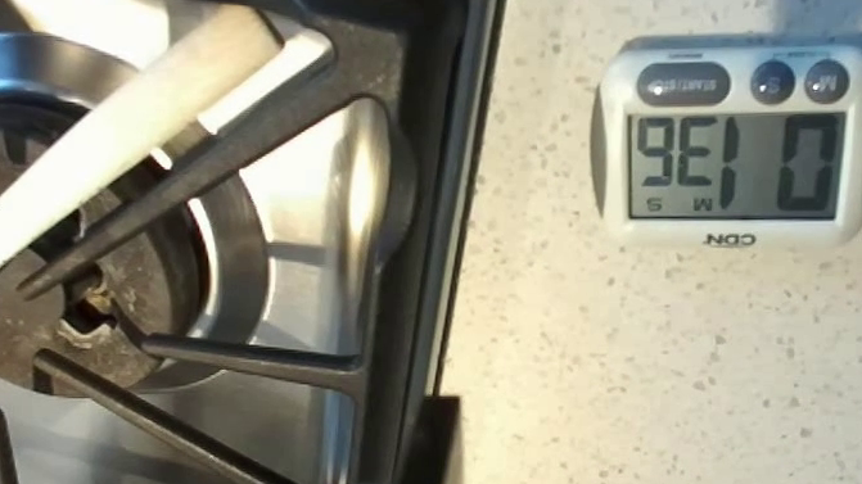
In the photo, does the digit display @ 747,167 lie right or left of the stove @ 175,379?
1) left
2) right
2
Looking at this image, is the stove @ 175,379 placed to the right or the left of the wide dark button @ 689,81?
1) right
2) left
2
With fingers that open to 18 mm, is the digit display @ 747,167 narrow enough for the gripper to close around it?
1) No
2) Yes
1
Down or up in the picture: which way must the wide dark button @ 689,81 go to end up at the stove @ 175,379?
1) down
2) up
1
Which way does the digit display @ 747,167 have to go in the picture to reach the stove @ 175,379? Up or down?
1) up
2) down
2
